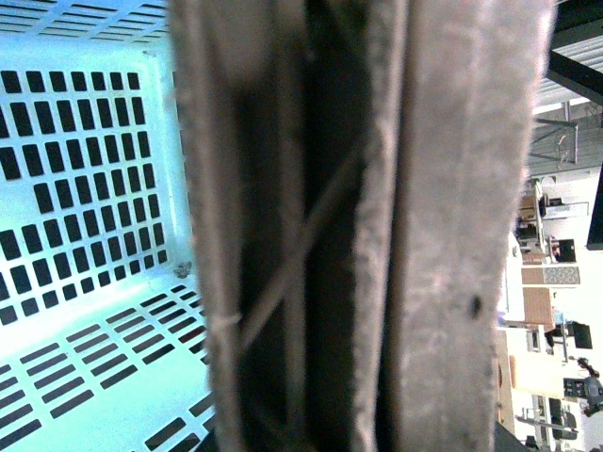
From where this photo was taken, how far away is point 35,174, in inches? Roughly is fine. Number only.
3
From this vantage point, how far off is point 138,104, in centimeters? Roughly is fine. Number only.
10
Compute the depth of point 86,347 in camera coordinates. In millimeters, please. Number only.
93
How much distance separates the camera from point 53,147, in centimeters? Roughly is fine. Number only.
8
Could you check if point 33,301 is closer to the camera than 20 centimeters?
yes
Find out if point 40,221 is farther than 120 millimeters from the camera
no
